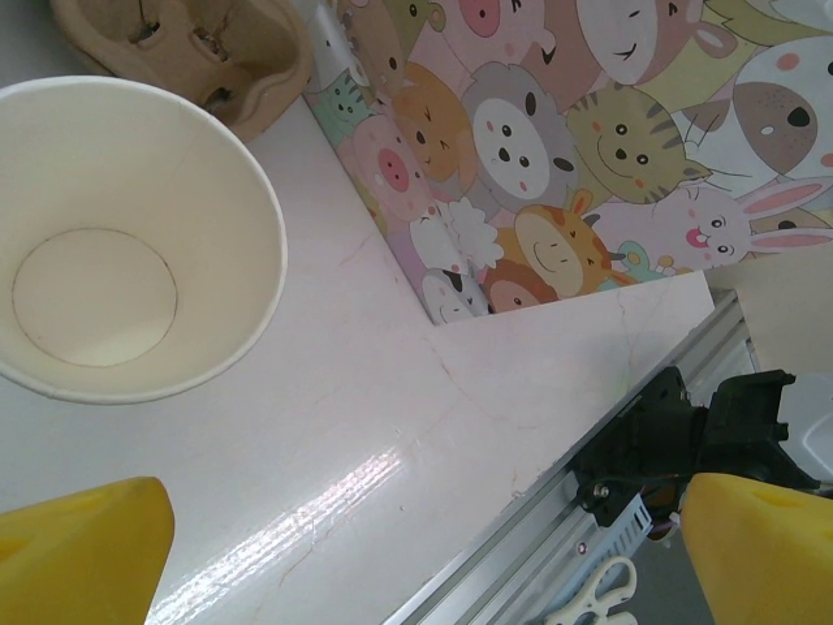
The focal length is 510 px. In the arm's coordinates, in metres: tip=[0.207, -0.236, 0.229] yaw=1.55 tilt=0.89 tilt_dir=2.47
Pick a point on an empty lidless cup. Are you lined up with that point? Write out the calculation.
Empty lidless cup: pixel (132, 235)
Where the gripper would land if lowered vertically: (175, 454)
Error right in the image ≈ -0.035 m
Error up in the image ≈ 0.097 m
Image right, in the arm's axes = (cos(yaw), sin(yaw)) = (cos(1.55), sin(1.55)) = (0.021, 1.000)
Image up, in the arm's axes = (-sin(yaw), cos(yaw)) = (-1.000, 0.021)
Move = error right * image right + error up * image up = -0.035 * (0.021, 1.000) + 0.097 * (-1.000, 0.021) = (-0.098, -0.033) m
Target = tip + move = (0.207, -0.236) + (-0.098, -0.033) = (0.109, -0.269) m
Distance to move = sqrt((-0.098)^2 + (-0.033)^2) = 0.103 m
Lined up (within 0.02 m)? 0.103 >= 0.02, so no
